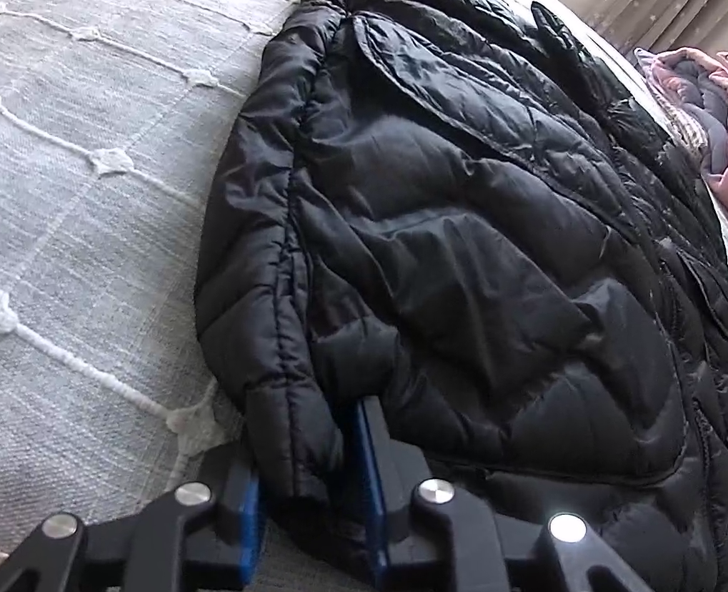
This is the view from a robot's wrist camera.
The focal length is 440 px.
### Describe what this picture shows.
A gripper with black and blue fingers is at the edge of a black quilted puffer garment lying on a light grey patterned cover, with some pinkish fabric in the background.

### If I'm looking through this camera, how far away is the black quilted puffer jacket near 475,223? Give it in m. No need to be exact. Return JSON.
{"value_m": 0.15}

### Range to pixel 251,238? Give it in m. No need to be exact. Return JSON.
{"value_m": 0.12}

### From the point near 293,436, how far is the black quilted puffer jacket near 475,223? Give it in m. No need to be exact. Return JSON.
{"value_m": 0.10}

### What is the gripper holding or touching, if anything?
It has the edge of a black quilted garment between its fingers.

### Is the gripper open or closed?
The gripper is partly open, with its fingers apart around a fold of fabric.

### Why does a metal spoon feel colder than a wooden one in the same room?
Metal conducts heat away from your hand faster than wood does.

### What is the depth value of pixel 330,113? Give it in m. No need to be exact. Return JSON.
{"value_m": 0.16}

